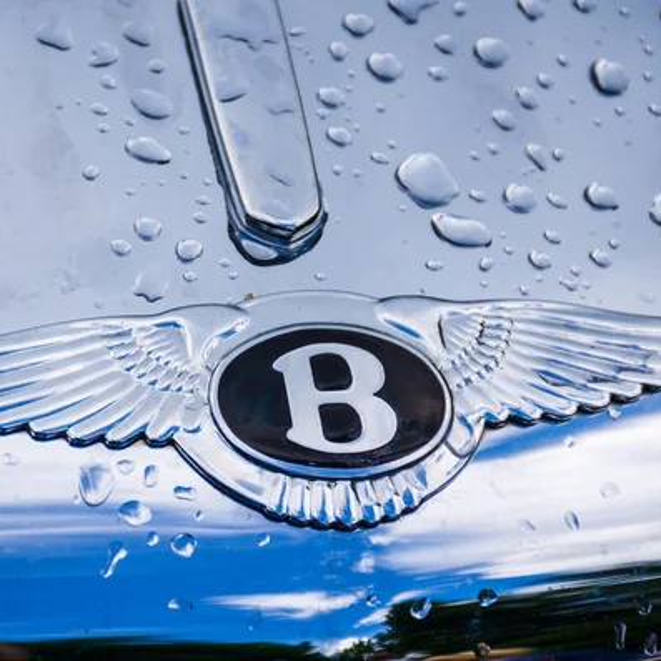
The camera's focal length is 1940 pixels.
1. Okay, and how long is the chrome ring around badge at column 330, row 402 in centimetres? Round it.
Around 5 cm
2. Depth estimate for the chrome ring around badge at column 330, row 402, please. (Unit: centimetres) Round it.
Around 37 cm
